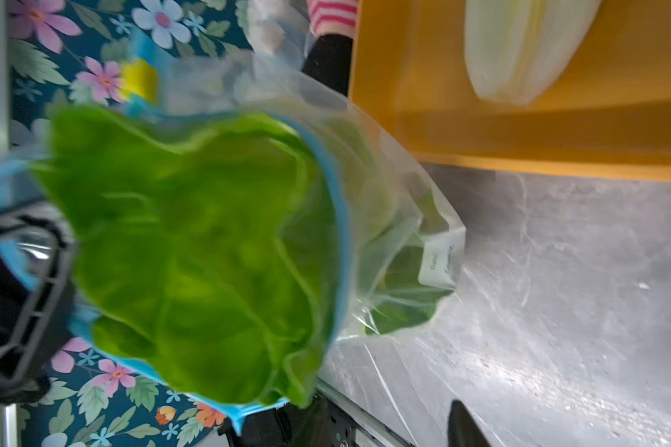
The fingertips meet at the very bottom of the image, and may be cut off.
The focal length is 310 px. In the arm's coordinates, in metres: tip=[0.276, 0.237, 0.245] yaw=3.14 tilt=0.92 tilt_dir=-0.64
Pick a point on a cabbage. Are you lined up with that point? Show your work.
Cabbage: pixel (528, 15)
Spot straight below the gripper: (586, 315)
Gap right in the image ≈ -0.009 m
Gap up in the image ≈ 0.196 m
Image right, in the arm's axes = (cos(yaw), sin(yaw)) = (cos(3.14), sin(3.14)) = (-1.000, 0.002)
Image up, in the arm's axes = (-sin(yaw), cos(yaw)) = (-0.002, -1.000)
Move = gap right × image right + gap up × image up = -0.009 × (-1.000, 0.002) + 0.196 × (-0.002, -1.000) = (0.009, -0.196) m
New position = tip + move = (0.276, 0.237) + (0.009, -0.196) = (0.285, 0.041) m
Length of the move = √(0.009² + (-0.196)²) = 0.196 m
Lined up (within 0.02 m)? 0.196 ≥ 0.02, so no
